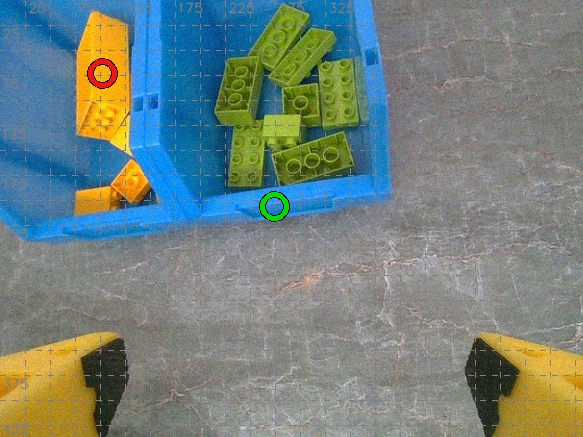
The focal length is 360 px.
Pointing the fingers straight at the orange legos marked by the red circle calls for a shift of 172 millimeters left and 49 millimeters up.
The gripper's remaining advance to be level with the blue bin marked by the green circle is 174 millimeters.
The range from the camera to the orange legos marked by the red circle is 314 millimeters.
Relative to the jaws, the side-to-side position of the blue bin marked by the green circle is 16 millimeters left.
